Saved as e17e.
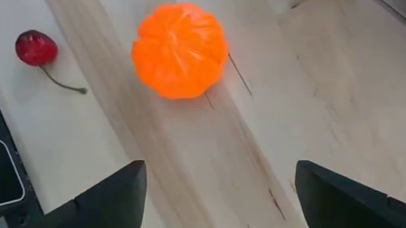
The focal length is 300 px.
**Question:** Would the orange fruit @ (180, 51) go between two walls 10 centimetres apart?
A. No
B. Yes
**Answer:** B.

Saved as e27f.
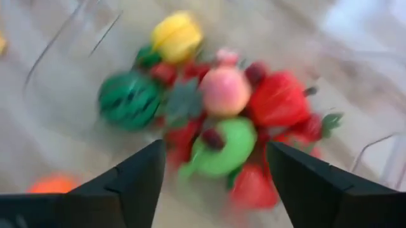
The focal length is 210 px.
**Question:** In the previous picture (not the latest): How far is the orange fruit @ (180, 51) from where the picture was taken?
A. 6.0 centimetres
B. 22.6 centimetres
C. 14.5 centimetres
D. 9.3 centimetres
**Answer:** C.

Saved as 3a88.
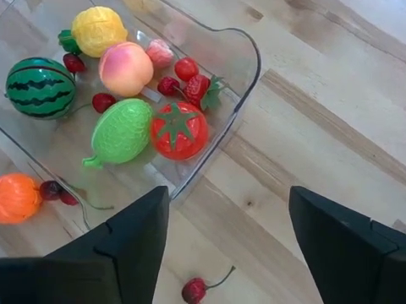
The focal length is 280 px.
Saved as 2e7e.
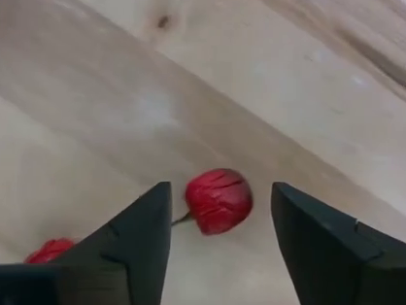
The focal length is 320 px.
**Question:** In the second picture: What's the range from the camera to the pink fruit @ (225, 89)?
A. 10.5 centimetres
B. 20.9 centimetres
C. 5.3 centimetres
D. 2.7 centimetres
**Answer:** B.

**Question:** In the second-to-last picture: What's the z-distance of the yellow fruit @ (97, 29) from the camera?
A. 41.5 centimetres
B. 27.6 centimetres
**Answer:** B.

